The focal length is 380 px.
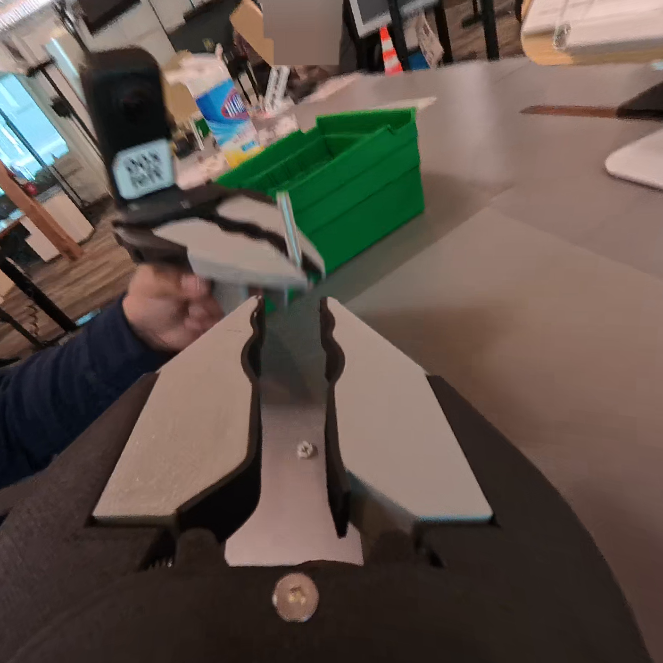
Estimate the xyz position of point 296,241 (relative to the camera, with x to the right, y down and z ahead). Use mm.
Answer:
(-17, -40, 170)

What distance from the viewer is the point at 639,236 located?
28.2cm

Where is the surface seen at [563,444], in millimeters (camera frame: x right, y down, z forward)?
(110, 55, 196)

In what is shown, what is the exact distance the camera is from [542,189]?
0.369 meters

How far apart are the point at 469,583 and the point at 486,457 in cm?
2.8

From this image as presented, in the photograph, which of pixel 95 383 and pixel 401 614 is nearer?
pixel 401 614

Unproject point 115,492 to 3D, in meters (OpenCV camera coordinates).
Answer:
(-0.039, 0.028, 0.063)

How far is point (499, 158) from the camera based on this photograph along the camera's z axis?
1.464ft

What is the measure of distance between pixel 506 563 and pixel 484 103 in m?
0.685

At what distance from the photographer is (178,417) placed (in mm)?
79

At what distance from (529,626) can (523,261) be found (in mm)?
295

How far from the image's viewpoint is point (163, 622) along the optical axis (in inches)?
1.76

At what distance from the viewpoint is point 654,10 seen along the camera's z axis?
0.230 meters

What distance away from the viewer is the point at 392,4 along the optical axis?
111.5 cm

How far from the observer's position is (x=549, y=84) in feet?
1.818

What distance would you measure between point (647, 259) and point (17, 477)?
58.2 centimetres

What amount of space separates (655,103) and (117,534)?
1.798 ft

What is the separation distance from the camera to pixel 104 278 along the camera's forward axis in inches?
138.44

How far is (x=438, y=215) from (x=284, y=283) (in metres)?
0.283
